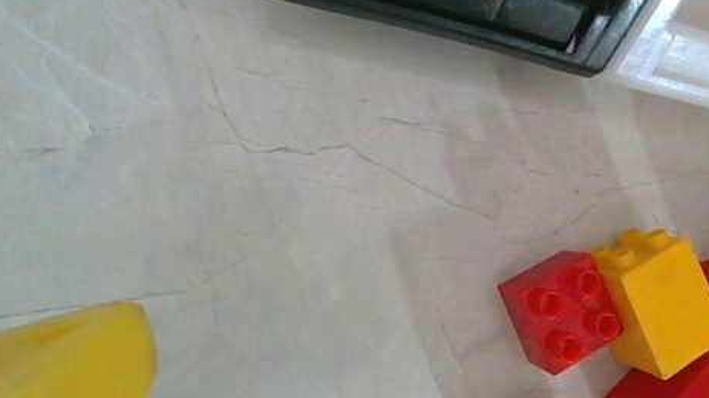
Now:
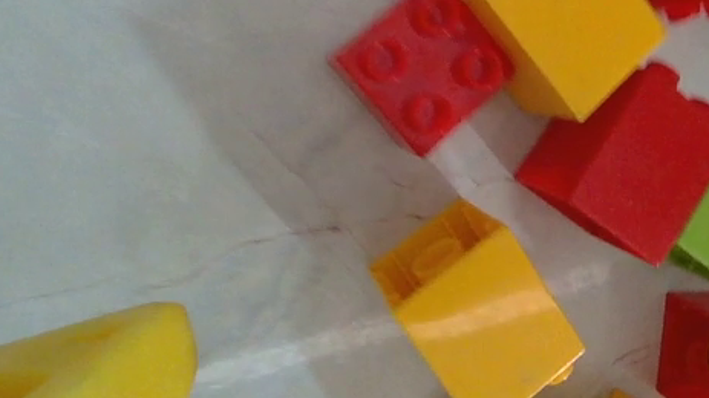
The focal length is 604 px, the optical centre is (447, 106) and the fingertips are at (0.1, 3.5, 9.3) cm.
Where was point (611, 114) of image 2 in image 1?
[684, 379]
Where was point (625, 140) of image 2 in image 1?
out of view
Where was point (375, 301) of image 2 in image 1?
out of view
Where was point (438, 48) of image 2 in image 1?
[580, 302]
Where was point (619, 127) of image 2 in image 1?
[688, 391]
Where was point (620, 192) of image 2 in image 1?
out of view
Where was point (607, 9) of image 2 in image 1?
[694, 308]
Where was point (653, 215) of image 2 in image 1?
out of view
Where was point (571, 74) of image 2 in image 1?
[665, 345]
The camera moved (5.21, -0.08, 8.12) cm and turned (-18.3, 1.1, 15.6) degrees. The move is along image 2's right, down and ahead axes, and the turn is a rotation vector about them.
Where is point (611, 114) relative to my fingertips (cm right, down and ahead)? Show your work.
Match in image 1: (684, 379)
Lens distortion: small
With the camera's turn undone = (684, 379) rotated by (18.3, -1.1, -15.6) degrees = (690, 106)
Disparity in x = 690 - 611 = 79 px
Pixels from centre = 690 - 447 = 243 px
Depth = (focal length × move right - pixels from centre × move ahead) / disparity = (604 × 5.21 - 243 × 8.12) / 79 = (3146.84 - 1973.16) / 79 = 1173.68 / 79 = 14.9 cm
Right of the camera = (x - centre x) × depth / focal length = (611 - 447) × 14.9 / 604 = 4.0 cm
Down from the camera = (y - centre y) × depth / focal length = (114 - 106) × 14.9 / 604 = 0.2 cm
Offset = (right, down, depth) - fingertips = (4.0, 0.2, 14.9) - (0.1, 3.5, 9.3) = (3.9, -3.3, 5.6) cm
Is that point where the fingertips would close? no
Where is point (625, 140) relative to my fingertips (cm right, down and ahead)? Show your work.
Match in image 1: out of view, so can't triangulate
Depth ≈ 14.2 cm
Right of the camera = (x - centre x) × depth / focal length = (625 - 447) × 14.2 / 604 = 4.2 cm
Down from the camera = (y - centre y) × depth / focal length = (140 - 106) × 14.2 / 604 = 0.8 cm
Offset = (right, down, depth) - fingertips = (4.2, 0.8, 14.2) - (0.1, 3.5, 9.3) = (4.1, -2.7, 4.9) cm
Is that point where the fingertips would close? no
